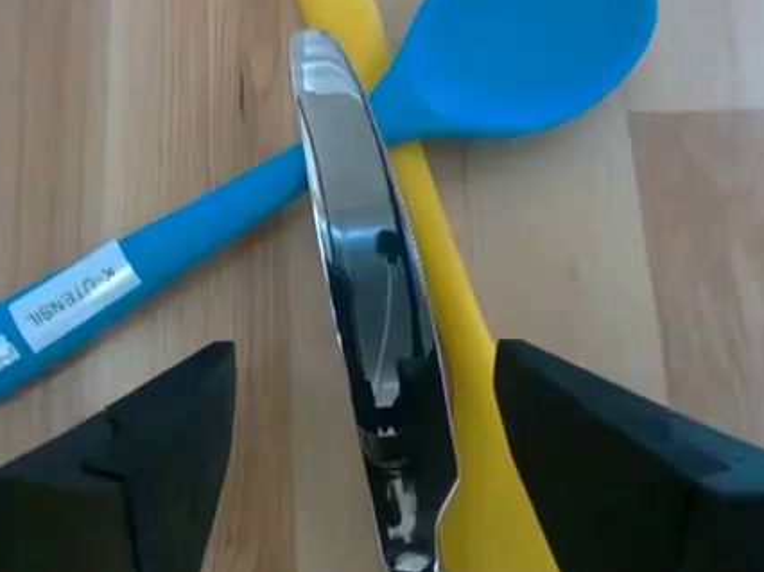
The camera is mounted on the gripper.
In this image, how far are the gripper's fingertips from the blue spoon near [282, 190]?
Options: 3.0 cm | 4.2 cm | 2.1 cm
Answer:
4.2 cm
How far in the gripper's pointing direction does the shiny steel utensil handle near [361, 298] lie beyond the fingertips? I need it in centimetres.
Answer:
1.0 cm
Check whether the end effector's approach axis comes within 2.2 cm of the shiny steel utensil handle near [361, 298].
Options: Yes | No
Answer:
Yes
